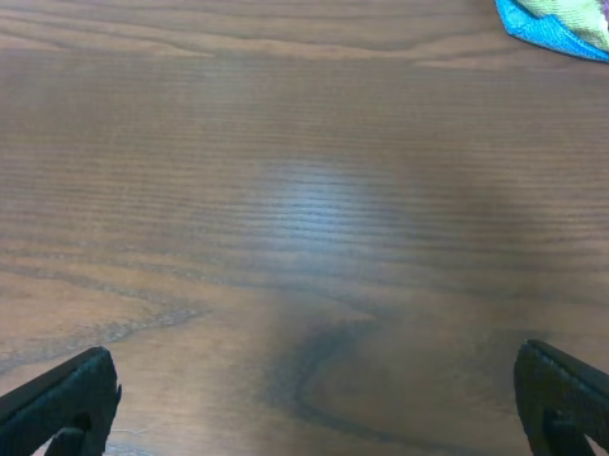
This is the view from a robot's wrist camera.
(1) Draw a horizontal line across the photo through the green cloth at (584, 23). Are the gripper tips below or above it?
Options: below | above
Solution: below
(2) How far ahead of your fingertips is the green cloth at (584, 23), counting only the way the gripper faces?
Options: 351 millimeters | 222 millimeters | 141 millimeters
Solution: 222 millimeters
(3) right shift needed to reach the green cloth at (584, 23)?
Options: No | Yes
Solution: Yes
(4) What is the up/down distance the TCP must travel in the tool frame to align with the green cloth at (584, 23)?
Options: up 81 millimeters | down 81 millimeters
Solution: up 81 millimeters
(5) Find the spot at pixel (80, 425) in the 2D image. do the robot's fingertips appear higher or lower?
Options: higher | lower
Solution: higher
